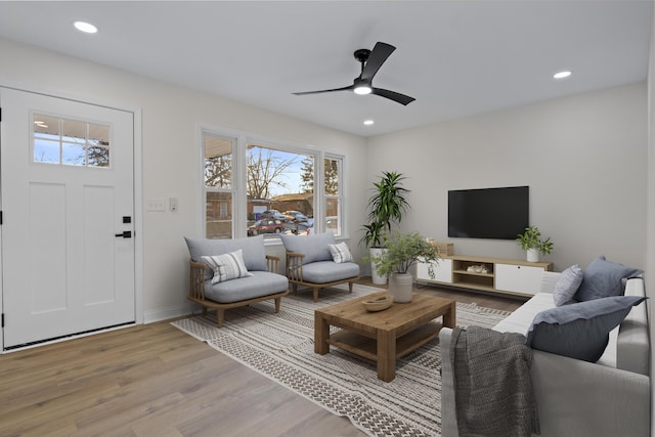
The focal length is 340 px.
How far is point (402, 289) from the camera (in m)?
3.016
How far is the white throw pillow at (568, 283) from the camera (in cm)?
270.1
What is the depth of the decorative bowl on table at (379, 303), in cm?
280.3
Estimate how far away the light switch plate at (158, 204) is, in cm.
370.7
